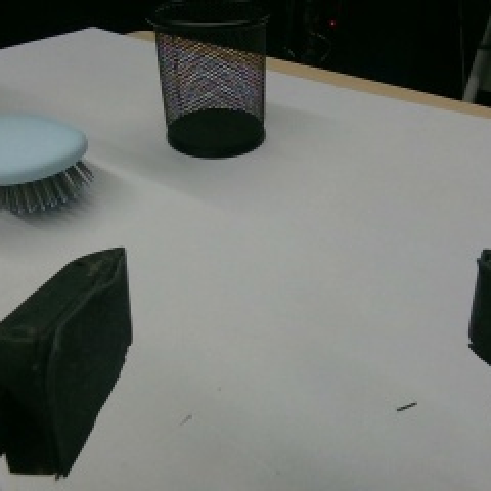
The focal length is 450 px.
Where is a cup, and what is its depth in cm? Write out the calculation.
Position in the image: (213, 78)
Edges: (160, 78), (264, 78)
Size in the image = 264 - 160 = 104 px
Physical size ≈ 7.7 cm
Distance from the camera = focal length × physical size / size in the image = 450 × 7.7 / 104 = 33.3 cm
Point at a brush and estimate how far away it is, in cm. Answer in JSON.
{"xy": [13, 150], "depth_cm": 26.7}
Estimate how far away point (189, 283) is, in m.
0.242
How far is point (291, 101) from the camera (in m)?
0.440
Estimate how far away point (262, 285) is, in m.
0.242
